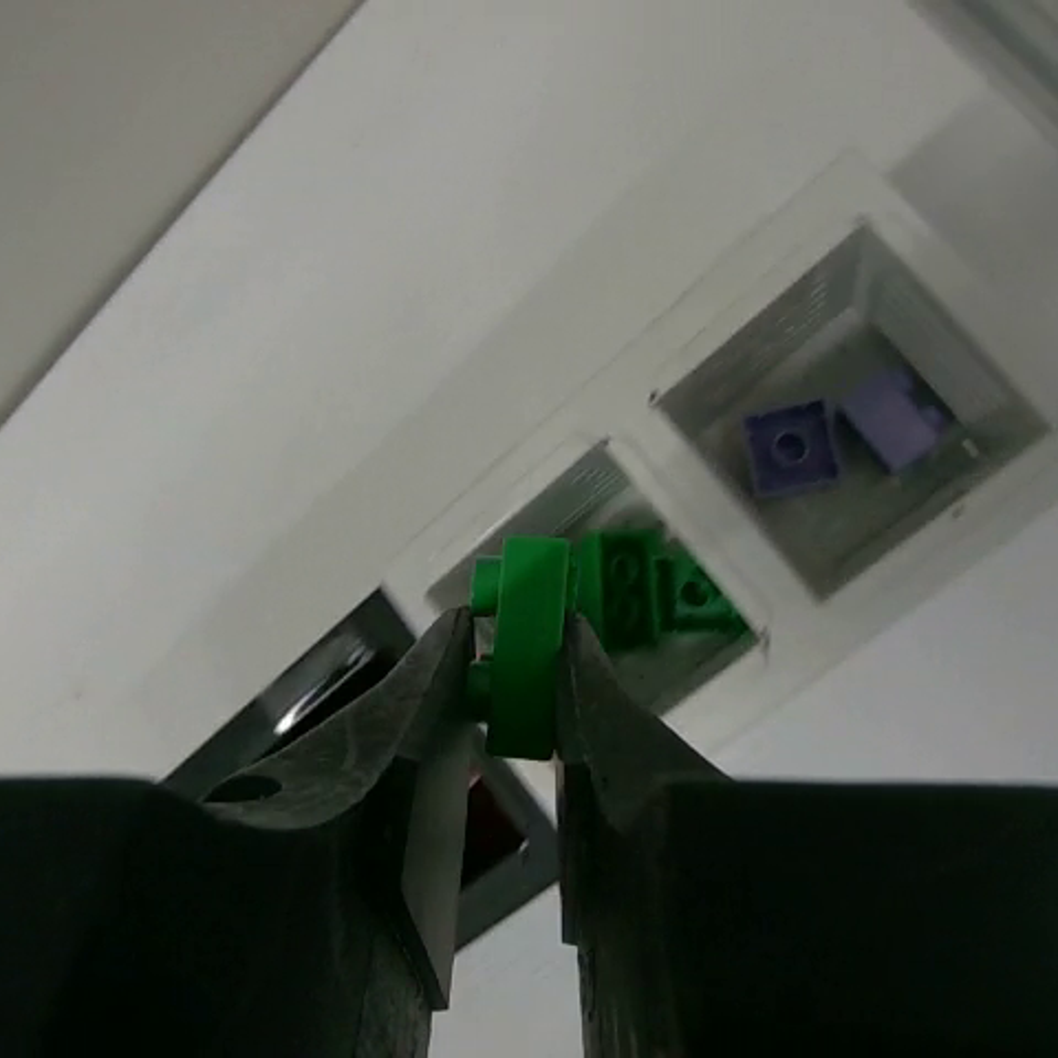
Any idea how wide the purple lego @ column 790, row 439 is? 32 mm
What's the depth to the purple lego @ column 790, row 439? 332 mm
